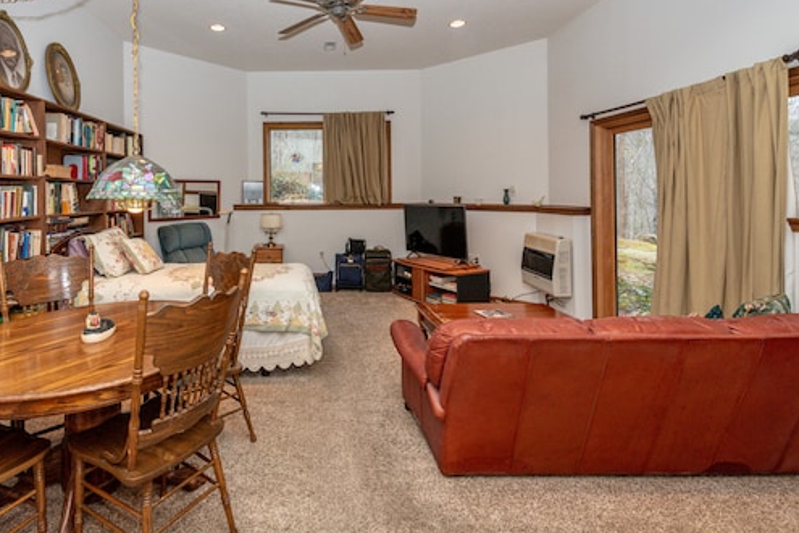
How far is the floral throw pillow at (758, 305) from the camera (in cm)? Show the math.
Edges: (733, 312), (791, 307)
Physical size ≈ 29.0 cm
Size in the image = √((791 − 733)² + (312 − 307)²) = 58 px
Focal length ≈ 410 px
Depth = focal length × physical size / size in the image = 410 × 29.0 / 58 = 205.0 cm
